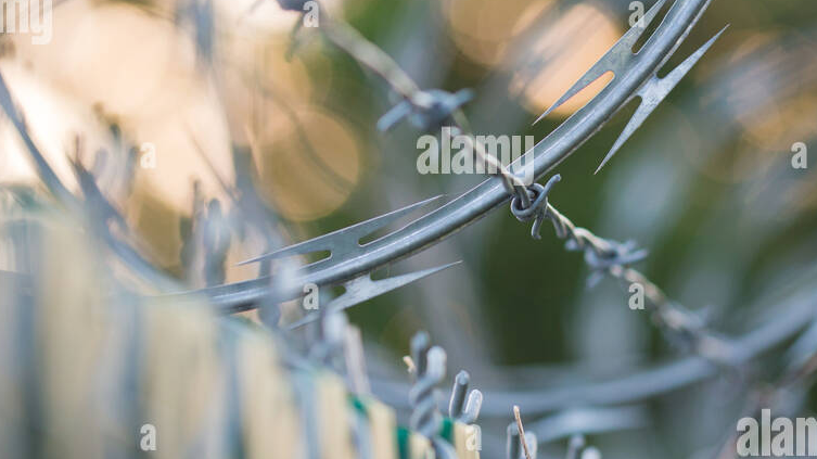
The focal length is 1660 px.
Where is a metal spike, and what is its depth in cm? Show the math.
Position in the image: (343, 237)
Edge pixels: (241, 264), (441, 199)
Size in the image = √((441 - 241)² + (264 - 199)²) = 210 px
True size ≈ 5.7 cm
Distance from the camera = focal length × true size / size in the image = 1660 × 5.7 / 210 = 45.1 cm
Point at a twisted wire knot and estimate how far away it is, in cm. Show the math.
Position in the image: (426, 107)
Edge pixels: (378, 122), (474, 96)
Size in the image = √((474 - 378)² + (122 - 96)²) = 99 px
True size ≈ 2.9 cm
Distance from the camera = focal length × true size / size in the image = 1660 × 2.9 / 99 = 48.6 cm
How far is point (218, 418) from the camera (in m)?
0.408
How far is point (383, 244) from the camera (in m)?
0.456
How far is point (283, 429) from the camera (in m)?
0.428
